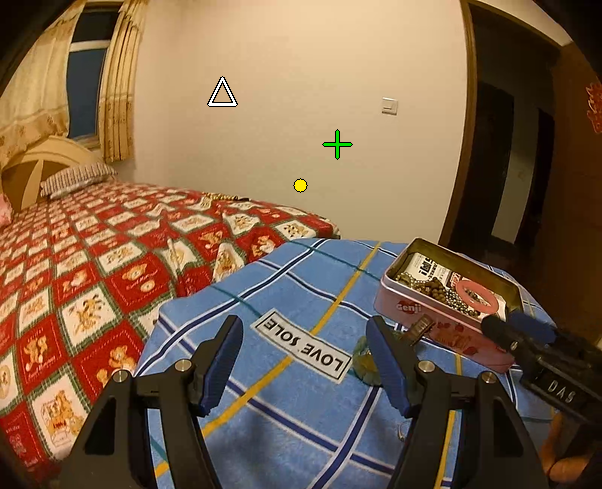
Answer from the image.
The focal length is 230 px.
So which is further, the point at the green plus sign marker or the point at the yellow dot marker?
The point at the yellow dot marker, I'd say.
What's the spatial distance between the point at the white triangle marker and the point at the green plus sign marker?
roughly 1.01 metres
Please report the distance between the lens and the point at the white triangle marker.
Around 1.32 metres.
